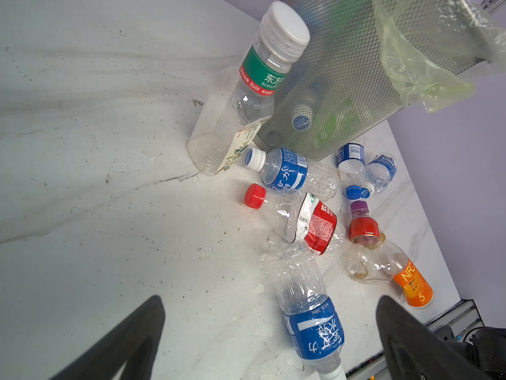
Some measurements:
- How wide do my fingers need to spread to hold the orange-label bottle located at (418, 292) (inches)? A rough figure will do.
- Looks like 2 in.
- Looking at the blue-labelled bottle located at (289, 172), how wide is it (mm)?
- I'd say 57 mm.
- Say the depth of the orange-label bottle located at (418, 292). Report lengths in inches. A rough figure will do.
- Looks like 16 in.
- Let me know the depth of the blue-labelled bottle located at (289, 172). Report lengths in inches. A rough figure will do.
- Its depth is about 12 in.
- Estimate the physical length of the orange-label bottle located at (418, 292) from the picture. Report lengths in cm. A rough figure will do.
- It's 8 cm long.
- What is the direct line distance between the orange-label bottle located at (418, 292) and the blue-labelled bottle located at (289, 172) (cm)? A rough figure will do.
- It's about 33 cm.
